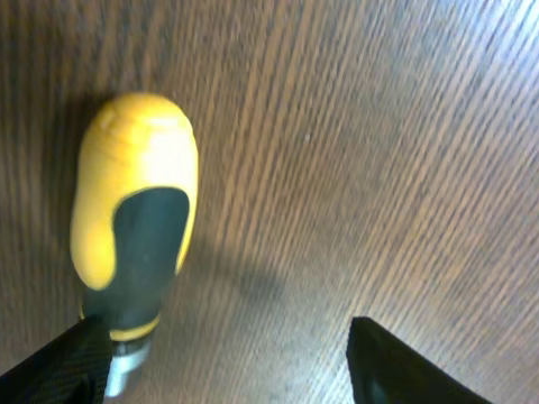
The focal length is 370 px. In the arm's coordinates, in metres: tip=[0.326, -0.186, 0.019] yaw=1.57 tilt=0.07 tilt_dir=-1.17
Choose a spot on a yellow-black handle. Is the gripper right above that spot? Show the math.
Yellow-black handle: at (135, 200)
Going straight down, the gripper lands at: (233, 269)
Offset right in the image ≈ -0.022 m
Offset up in the image ≈ 0.036 m
Image right, in the arm's axes = (cos(yaw), sin(yaw)) = (cos(1.57), sin(1.57)) = (0.001, 1.000)
Image up, in the arm's axes = (-sin(yaw), cos(yaw)) = (-1.000, 0.001)
Move = offset right × image right + offset up × image up = -0.022 × (0.001, 1.000) + 0.036 × (-1.000, 0.001) = (-0.036, -0.022) m
Goal = tip + move = (0.326, -0.186) + (-0.036, -0.022) = (0.290, -0.208) m
Distance to move = √((-0.036)² + (-0.022)²) = 0.042 m
Lined up (within 0.02 m)? 0.042 ≥ 0.02, so no
